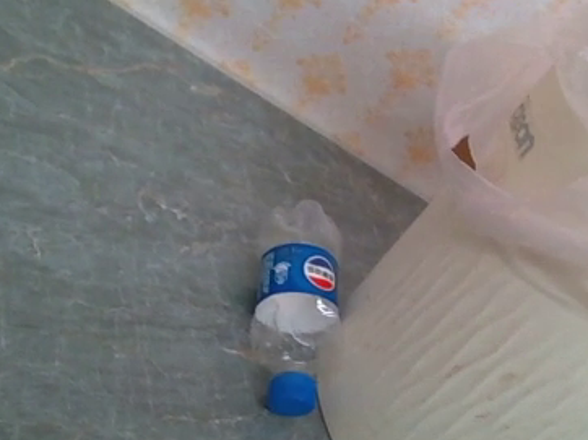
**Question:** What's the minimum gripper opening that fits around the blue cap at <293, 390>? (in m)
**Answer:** 0.031 meters

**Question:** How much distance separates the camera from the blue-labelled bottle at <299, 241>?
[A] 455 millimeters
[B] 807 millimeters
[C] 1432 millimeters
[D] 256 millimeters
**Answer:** [A] 455 millimeters

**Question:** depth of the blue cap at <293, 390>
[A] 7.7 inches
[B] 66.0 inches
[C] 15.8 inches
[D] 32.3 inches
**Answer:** [C] 15.8 inches

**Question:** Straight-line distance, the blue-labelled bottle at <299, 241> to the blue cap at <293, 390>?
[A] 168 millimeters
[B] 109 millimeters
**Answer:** [B] 109 millimeters

